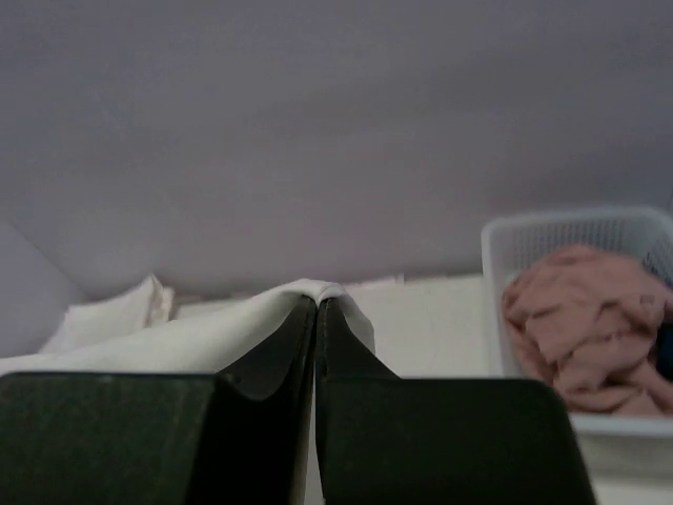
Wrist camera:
Input: What's the camera depth reading for point (362, 189)?
Output: about 67.9 centimetres
Input: Point (465, 169) is how far from the camera?
Output: about 62.7 centimetres
Input: Along the camera's optical axis, how much farther is point (205, 297) than point (563, 326)?
Output: about 44.6 centimetres
Input: Point (462, 374) vs point (419, 43): is the first one farther from the camera? (yes/no)
Output: yes
Input: how far is point (524, 210) from point (462, 374) in real life
Output: about 28.0 centimetres
Input: Estimate the camera's range to point (524, 210).
Output: about 66.5 centimetres
